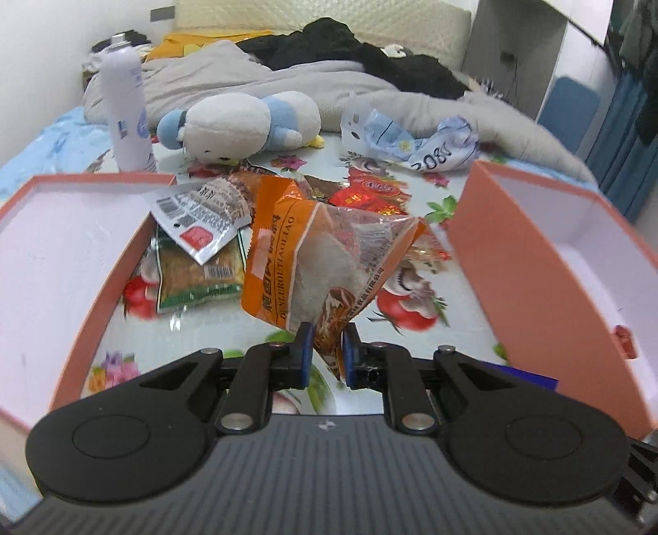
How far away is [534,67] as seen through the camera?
1.385 meters

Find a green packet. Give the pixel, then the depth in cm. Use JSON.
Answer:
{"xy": [197, 271], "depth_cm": 28.4}

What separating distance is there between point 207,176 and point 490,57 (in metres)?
2.164

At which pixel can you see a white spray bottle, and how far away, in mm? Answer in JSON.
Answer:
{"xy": [126, 115], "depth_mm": 305}

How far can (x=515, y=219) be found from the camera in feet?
0.860

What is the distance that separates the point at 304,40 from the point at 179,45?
2.976ft

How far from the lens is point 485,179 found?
307 millimetres

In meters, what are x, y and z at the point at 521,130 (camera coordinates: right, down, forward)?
(0.547, -0.364, 0.689)

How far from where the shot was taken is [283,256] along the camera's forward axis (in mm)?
148

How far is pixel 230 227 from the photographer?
32.1 cm

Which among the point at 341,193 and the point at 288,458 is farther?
the point at 341,193

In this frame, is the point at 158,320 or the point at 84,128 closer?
the point at 158,320

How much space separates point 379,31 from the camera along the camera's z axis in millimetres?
1466

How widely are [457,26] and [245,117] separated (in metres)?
1.916

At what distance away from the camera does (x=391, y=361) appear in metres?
0.091

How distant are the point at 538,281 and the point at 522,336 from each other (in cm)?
5.7

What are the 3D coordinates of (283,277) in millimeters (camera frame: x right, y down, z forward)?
(-22, 9, 150)

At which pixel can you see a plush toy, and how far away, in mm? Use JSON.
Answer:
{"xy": [242, 123], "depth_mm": 390}

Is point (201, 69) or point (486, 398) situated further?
point (201, 69)

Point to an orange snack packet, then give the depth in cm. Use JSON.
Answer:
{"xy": [312, 255], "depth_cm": 14.1}

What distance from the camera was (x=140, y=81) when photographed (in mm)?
296
